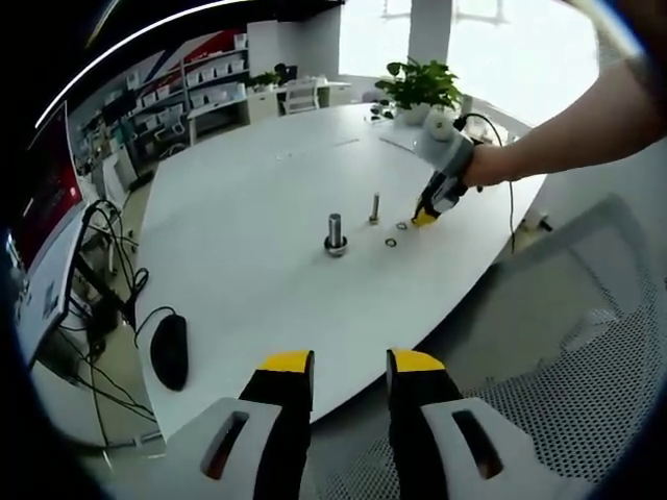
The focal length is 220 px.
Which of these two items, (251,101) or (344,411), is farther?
(251,101)

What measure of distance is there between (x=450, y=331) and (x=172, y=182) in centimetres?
86.2

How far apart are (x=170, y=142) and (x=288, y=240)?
514.0 centimetres

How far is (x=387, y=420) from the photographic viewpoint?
0.611ft

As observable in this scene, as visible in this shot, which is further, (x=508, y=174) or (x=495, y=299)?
(x=495, y=299)

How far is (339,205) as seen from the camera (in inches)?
16.97

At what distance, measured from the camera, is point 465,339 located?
24.3 cm

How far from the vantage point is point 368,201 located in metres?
0.442

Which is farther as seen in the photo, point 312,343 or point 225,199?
point 225,199

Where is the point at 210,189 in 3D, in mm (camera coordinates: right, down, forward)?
(-365, -172, 498)

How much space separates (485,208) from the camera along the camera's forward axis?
0.446 metres

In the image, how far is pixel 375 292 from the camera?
0.300 metres

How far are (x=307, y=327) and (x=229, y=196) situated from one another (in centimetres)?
38.4

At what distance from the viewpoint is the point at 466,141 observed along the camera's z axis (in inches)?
9.25

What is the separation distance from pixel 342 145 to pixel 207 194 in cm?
44.2

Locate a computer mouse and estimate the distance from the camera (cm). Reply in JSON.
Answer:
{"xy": [170, 351], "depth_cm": 20.5}

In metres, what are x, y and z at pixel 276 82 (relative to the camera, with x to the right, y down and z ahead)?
(-1.104, -2.760, 2.658)

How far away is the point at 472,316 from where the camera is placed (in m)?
0.268
